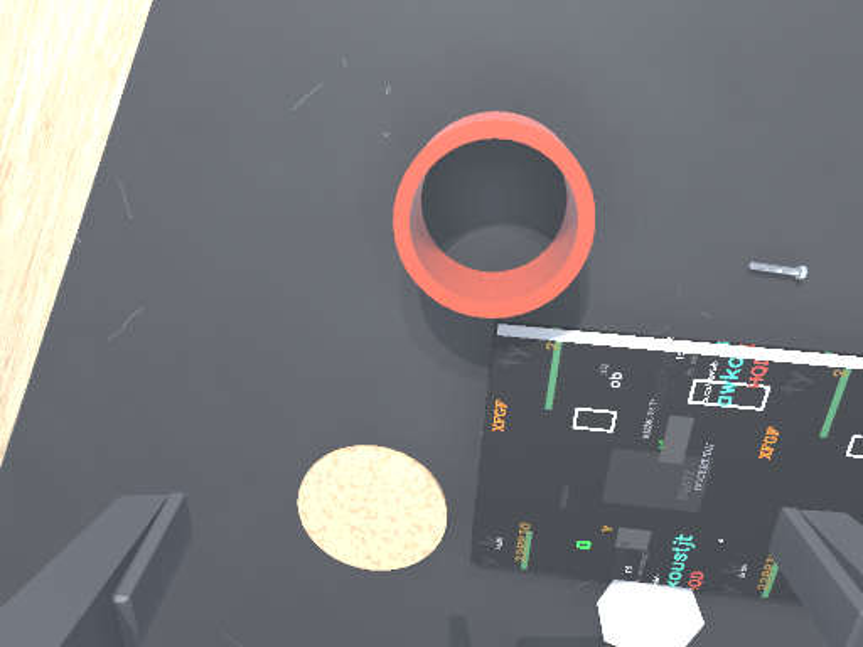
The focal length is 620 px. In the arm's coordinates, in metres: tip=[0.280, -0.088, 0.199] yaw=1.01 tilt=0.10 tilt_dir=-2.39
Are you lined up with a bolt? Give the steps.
Bolt: pixel (782, 270)
Where the gripper would land: (493, 198)
Error right in the image ≈ 0.150 m
Error up in the image ≈ -0.029 m
Image right, in the arm's axes = (cos(yaw), sin(yaw)) = (cos(1.01), sin(1.01)) = (0.532, 0.847)
Image up, in the arm's axes = (-sin(yaw), cos(yaw)) = (-0.847, 0.532)
Move = error right × image right + error up × image up = 0.150 × (0.532, 0.847) + (-0.029) × (-0.847, 0.532) = (0.104, 0.112) m
New position = tip + move = (0.280, -0.088) + (0.104, 0.112) = (0.384, 0.024) m
Distance to move = √(0.104² + 0.112²) = 0.153 m
Lined up (within 0.02 m)? 0.153 ≥ 0.02, so no
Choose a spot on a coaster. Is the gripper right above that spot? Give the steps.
Coaster: pixel (373, 507)
Where the gripper would land: (493, 198)
Error right in the image ≈ -0.064 m
Error up in the image ≈ -0.205 m
Image right, in the arm's axes = (cos(yaw), sin(yaw)) = (cos(1.01), sin(1.01)) = (0.532, 0.847)
Image up, in the arm's axes = (-sin(yaw), cos(yaw)) = (-0.847, 0.532)
Move = error right × image right + error up × image up = -0.064 × (0.532, 0.847) + (-0.205) × (-0.847, 0.532) = (0.140, -0.163) m
New position = tip + move = (0.280, -0.088) + (0.140, -0.163) = (0.420, -0.251) m
Distance to move = √(0.140² + (-0.163)²) = 0.215 m
Lined up (within 0.02 m)? 0.215 ≥ 0.02, so no
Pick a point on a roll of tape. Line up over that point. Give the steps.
Roll of tape: pixel (508, 283)
Where the gripper would land: (493, 198)
Error right in the image ≈ 0.010 m
Error up in the image ≈ -0.039 m
Image right, in the arm's axes = (cos(yaw), sin(yaw)) = (cos(1.01), sin(1.01)) = (0.532, 0.847)
Image up, in the arm's axes = (-sin(yaw), cos(yaw)) = (-0.847, 0.532)
Move = error right × image right + error up × image up = 0.010 × (0.532, 0.847) + (-0.039) × (-0.847, 0.532) = (0.038, -0.012) m
New position = tip + move = (0.280, -0.088) + (0.038, -0.012) = (0.318, -0.100) m
Distance to move = √(0.038² + (-0.012)²) = 0.040 m
Lined up already (within 0.02 m)? 0.040 ≥ 0.02, so no
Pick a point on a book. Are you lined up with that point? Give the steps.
Book: pixel (661, 455)
Where the gripper would land: (493, 198)
Error right in the image ≈ 0.104 m
Error up in the image ≈ -0.135 m
Image right, in the arm's axes = (cos(yaw), sin(yaw)) = (cos(1.01), sin(1.01)) = (0.532, 0.847)
Image up, in the arm's axes = (-sin(yaw), cos(yaw)) = (-0.847, 0.532)
Move = error right × image right + error up × image up = 0.104 × (0.532, 0.847) + (-0.135) × (-0.847, 0.532) = (0.170, 0.016) m
New position = tip + move = (0.280, -0.088) + (0.170, 0.016) = (0.450, -0.072) m
Distance to move = √(0.170² + 0.016²) = 0.171 m
Lined up (within 0.02 m)? 0.171 ≥ 0.02, so no
